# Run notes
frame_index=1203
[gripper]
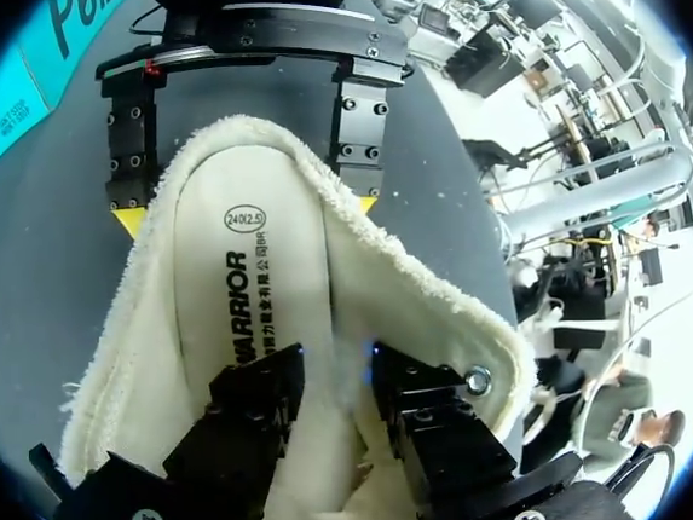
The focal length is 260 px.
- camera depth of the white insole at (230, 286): 10 centimeters.
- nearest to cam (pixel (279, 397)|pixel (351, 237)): Pixel (279, 397).
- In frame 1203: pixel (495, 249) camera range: 21 centimeters.
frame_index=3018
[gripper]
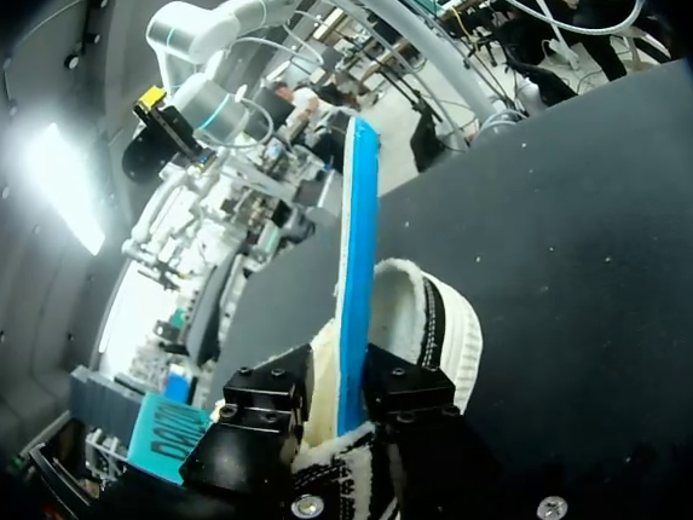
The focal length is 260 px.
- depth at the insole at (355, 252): 9 centimeters.
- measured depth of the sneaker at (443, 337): 11 centimeters.
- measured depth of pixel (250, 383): 7 centimeters.
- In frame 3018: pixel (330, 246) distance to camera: 33 centimeters.
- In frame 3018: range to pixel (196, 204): 177 centimeters.
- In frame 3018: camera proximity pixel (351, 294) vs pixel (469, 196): Pixel (351, 294).
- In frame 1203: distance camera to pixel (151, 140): 8 centimeters.
